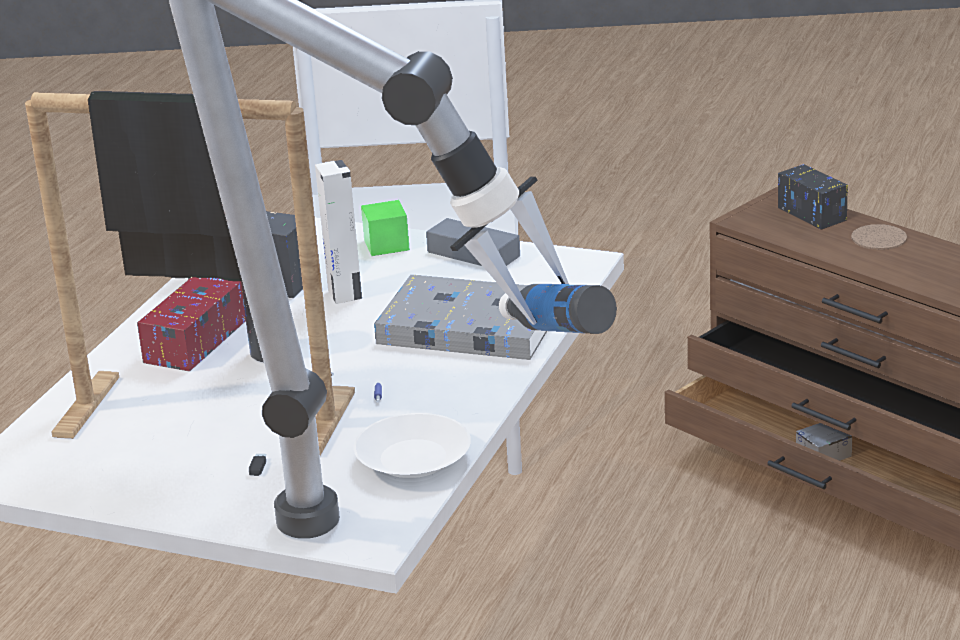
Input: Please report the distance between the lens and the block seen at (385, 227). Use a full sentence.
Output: The range from the camera to the block seen at (385, 227) is 3.08 meters.
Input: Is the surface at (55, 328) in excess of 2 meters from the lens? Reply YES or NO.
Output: YES
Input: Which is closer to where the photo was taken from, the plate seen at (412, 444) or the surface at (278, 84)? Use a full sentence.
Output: Weighing the plate seen at (412, 444) against the surface at (278, 84) for camera distance, the nearer is the plate seen at (412, 444).
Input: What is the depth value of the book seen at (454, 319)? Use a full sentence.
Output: The distance from the camera to the book seen at (454, 319) comes out to 2.84 meters.
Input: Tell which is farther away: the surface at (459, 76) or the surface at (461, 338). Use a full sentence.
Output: Comparing the surface at (459, 76) with the surface at (461, 338), the object at greater depth is the surface at (459, 76).
